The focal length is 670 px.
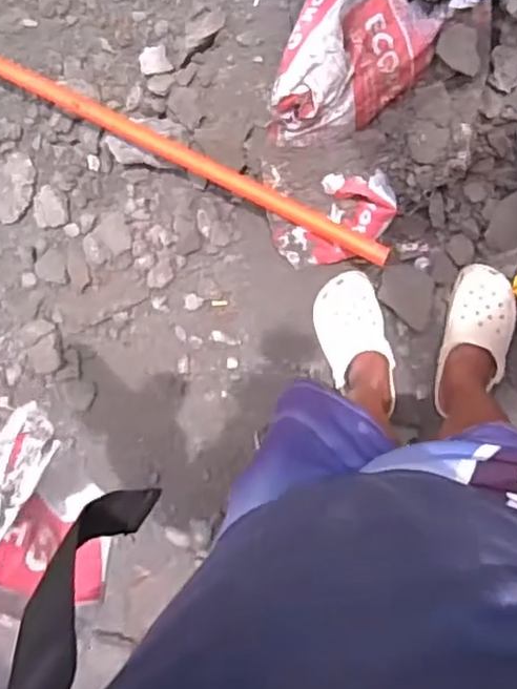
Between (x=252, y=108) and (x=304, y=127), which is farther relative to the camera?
(x=252, y=108)

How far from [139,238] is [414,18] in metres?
0.752

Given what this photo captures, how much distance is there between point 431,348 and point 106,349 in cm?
69.9

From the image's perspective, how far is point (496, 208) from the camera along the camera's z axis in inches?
47.25

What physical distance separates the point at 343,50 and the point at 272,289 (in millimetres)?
519

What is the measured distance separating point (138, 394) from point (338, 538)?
47.11 inches

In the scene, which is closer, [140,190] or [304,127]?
[304,127]

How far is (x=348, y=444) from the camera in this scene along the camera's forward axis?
0.740 meters

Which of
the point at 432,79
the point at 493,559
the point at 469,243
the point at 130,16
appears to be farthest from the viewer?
the point at 130,16

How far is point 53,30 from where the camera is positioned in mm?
1436

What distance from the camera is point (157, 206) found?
56.59 inches

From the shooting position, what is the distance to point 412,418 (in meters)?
1.363

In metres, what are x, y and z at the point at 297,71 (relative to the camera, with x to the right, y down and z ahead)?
(0.058, -0.416, 0.973)

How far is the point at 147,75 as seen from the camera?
136.9 centimetres

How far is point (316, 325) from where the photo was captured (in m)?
1.324

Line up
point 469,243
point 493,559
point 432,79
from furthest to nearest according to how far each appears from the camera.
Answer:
point 469,243
point 432,79
point 493,559

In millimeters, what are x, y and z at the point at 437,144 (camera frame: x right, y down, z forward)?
(309, -344, 1094)

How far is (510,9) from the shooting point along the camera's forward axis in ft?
3.301

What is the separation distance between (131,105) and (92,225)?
0.275m

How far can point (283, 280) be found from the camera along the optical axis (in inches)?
52.64

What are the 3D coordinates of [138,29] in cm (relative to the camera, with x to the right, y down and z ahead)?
(-25.8, -67.0, 137.6)

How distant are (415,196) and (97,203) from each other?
0.703m

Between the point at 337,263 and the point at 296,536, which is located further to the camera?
the point at 337,263
